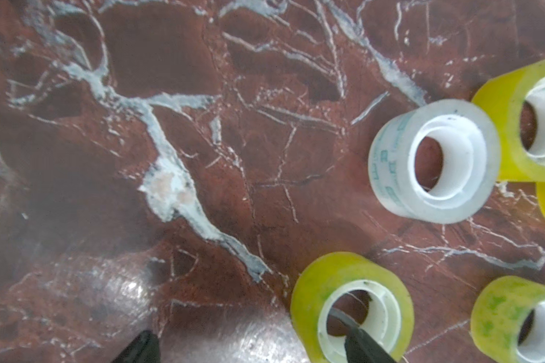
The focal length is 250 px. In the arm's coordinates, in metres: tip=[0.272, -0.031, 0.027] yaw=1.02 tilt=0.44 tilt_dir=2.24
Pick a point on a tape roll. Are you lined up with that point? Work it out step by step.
Tape roll: pixel (341, 272)
Where the gripper would land: (245, 316)
Error right in the picture ≈ 0.037 m
Error up in the picture ≈ 0.024 m
Picture right, in the arm's axes = (cos(yaw), sin(yaw)) = (cos(1.02), sin(1.02)) = (0.523, 0.852)
Picture up, in the arm's axes = (-sin(yaw), cos(yaw)) = (-0.852, 0.523)
Move = error right × picture right + error up × picture up = 0.037 × (0.523, 0.852) + 0.024 × (-0.852, 0.523) = (-0.001, 0.044) m
Target = tip + move = (0.272, -0.031) + (-0.001, 0.044) = (0.271, 0.013) m
Length of the move = √((-0.001)² + 0.044²) = 0.044 m
Lined up (within 0.02 m)? 0.044 ≥ 0.02, so no
